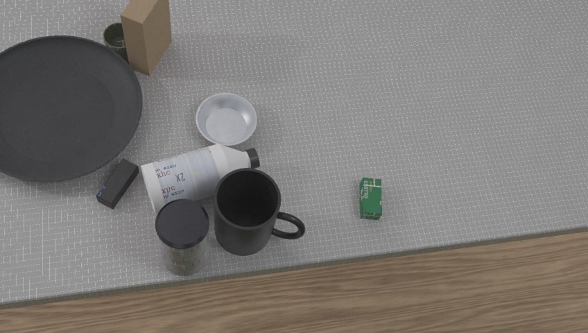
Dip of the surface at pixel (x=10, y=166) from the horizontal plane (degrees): 31 deg
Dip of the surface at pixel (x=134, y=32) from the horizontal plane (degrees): 90 deg
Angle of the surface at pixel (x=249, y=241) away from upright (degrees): 1 deg
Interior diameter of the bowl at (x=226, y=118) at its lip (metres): 0.088 meters
